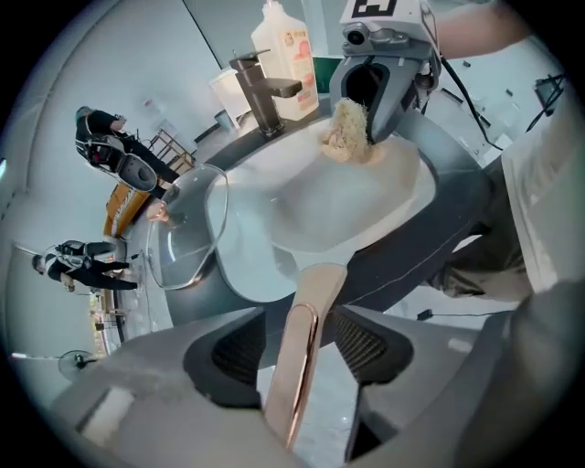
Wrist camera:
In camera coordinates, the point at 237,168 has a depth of 27.2 centimeters.
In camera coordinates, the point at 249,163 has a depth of 27.0 centimeters.
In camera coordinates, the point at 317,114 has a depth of 28.4 centimeters.
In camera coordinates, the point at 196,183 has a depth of 27.9 centimeters.
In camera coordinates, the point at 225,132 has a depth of 172.4 centimeters.
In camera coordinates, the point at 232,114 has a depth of 145.0 centimeters.
